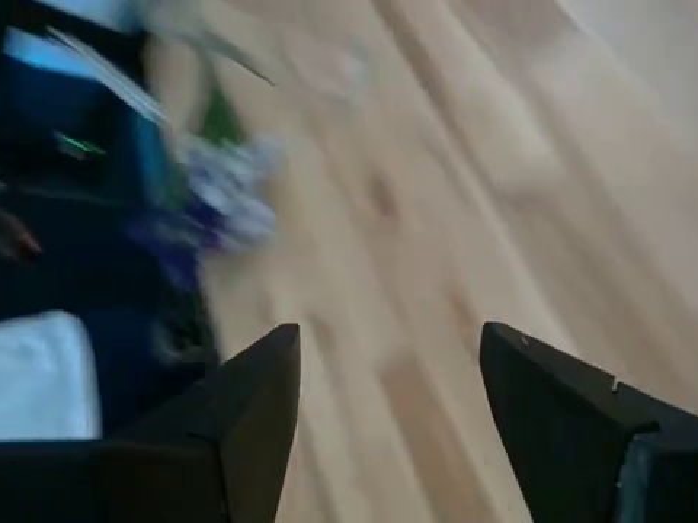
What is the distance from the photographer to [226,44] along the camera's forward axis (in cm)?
50.8

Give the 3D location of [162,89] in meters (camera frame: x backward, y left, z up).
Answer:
(-0.626, 0.248, 0.228)

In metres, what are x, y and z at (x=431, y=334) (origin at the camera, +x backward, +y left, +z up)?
(-0.299, -0.052, -0.046)

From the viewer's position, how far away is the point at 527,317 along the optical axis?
0.255 metres

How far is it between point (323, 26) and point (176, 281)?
0.957ft

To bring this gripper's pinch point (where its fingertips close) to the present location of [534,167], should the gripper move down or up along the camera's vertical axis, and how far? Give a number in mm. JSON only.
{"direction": "up", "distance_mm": 70}

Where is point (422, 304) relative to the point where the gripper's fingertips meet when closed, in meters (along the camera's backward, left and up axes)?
(-0.196, -0.036, -0.009)

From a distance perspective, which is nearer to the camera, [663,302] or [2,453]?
[2,453]

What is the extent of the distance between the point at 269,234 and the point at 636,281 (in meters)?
0.298

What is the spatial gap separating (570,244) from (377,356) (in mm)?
150

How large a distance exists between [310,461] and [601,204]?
0.926ft

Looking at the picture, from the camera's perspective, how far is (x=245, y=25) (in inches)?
19.03

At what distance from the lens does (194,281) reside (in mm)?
511

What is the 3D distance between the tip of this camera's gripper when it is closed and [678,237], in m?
0.169

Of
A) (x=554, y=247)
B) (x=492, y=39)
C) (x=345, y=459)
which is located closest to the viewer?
(x=554, y=247)

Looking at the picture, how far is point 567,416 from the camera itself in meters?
0.072

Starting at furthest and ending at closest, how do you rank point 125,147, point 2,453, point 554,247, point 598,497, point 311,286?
point 125,147 > point 311,286 > point 554,247 > point 598,497 > point 2,453

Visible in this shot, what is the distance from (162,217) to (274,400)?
0.412m

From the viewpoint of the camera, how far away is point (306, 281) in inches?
15.35

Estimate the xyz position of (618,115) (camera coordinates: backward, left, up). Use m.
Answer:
(-0.226, -0.131, 0.071)

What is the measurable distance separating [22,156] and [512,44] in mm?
744

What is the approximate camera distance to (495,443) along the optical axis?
0.263 metres

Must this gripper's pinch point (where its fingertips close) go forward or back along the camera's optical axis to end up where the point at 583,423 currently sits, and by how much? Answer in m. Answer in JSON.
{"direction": "back", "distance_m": 0.041}

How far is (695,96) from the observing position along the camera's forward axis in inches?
8.04

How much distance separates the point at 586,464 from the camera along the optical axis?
2.65 inches

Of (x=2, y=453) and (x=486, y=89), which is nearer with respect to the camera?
(x=2, y=453)
